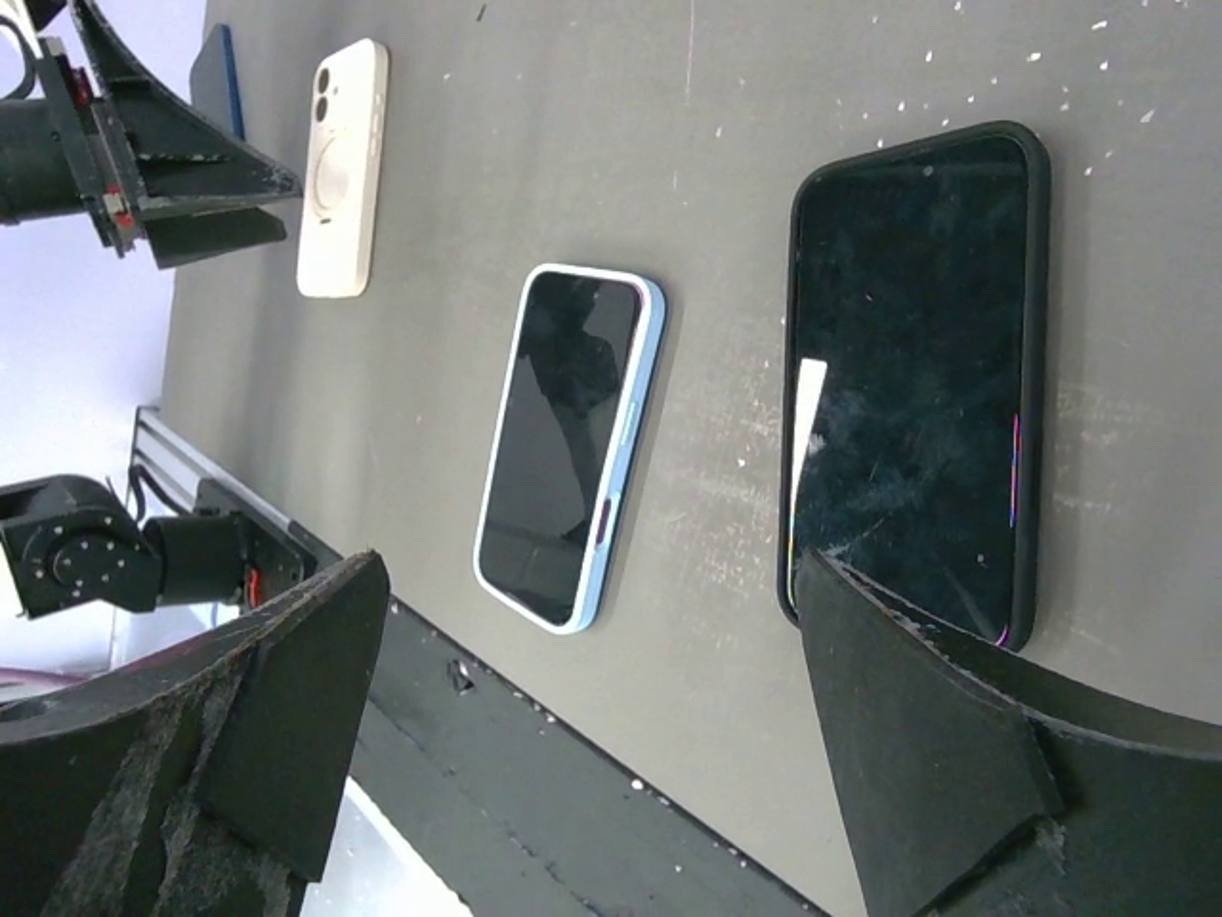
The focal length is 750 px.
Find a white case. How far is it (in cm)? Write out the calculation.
Pixel: (350, 81)
Edge pixels: (331, 296), (353, 45)
Span in pixels = sqrt((353 - 331)^2 + (296 - 45)^2) = 252 px
Real span ≈ 15.1 cm
Depth = focal length * real span / span in pixels = 750 * 15.1 / 252 = 44.9 cm
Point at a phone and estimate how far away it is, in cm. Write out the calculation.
Pixel: (587, 335)
Edge pixels: (530, 618), (600, 270)
Span in pixels = sqrt((600 - 530)^2 + (618 - 270)^2) = 355 px
Real span ≈ 15.1 cm
Depth = focal length * real span / span in pixels = 750 * 15.1 / 355 = 31.9 cm
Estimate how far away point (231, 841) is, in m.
0.086
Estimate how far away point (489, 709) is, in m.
0.361
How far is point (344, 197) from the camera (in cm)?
45.3
